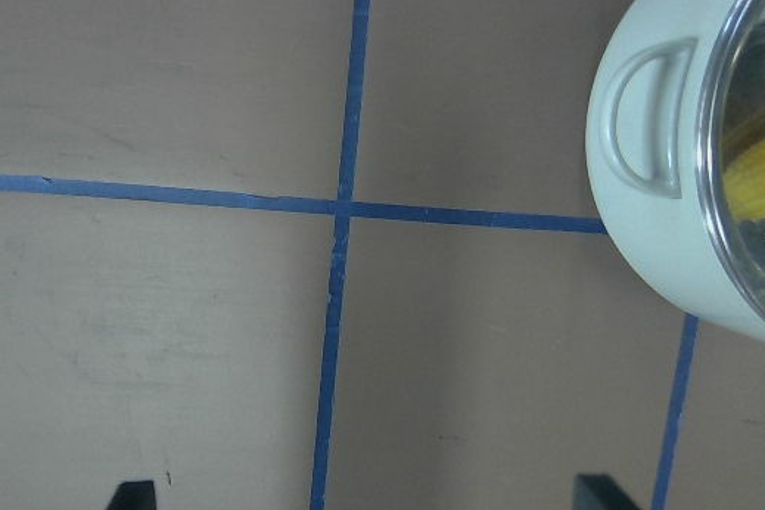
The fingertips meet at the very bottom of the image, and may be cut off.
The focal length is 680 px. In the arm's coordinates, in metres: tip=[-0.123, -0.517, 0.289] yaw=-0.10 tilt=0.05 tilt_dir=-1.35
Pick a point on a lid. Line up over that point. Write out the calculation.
Lid: at (749, 154)
Spot straight below the gripper: (319, 271)
Offset right in the picture: about 0.234 m
Offset up in the picture: about 0.076 m
Picture right, in the arm's axes = (cos(yaw), sin(yaw)) = (cos(-0.10), sin(-0.10)) = (0.995, -0.100)
Picture up, in the arm's axes = (-sin(yaw), cos(yaw)) = (0.100, 0.995)
Move = offset right * picture right + offset up * picture up = 0.234 * (0.995, -0.100) + 0.076 * (0.100, 0.995) = (0.240, 0.052) m
Goal = tip + move = (-0.123, -0.517) + (0.240, 0.052) = (0.117, -0.465) m
Distance to move = sqrt(0.240^2 + 0.052^2) = 0.246 m
Already lined up (within 0.02 m)? 0.246 >= 0.02, so no
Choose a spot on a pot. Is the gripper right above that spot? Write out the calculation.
Pot: at (680, 117)
Spot straight below the gripper: (319, 271)
Offset right in the picture: about 0.161 m
Offset up in the picture: about 0.092 m
Picture right, in the arm's axes = (cos(yaw), sin(yaw)) = (cos(-0.10), sin(-0.10)) = (0.995, -0.100)
Picture up, in the arm's axes = (-sin(yaw), cos(yaw)) = (0.100, 0.995)
Move = offset right * picture right + offset up * picture up = 0.161 * (0.995, -0.100) + 0.092 * (0.100, 0.995) = (0.169, 0.075) m
Goal = tip + move = (-0.123, -0.517) + (0.169, 0.075) = (0.046, -0.442) m
Distance to move = sqrt(0.169^2 + 0.075^2) = 0.185 m
Lined up (within 0.02 m)? 0.185 >= 0.02, so no
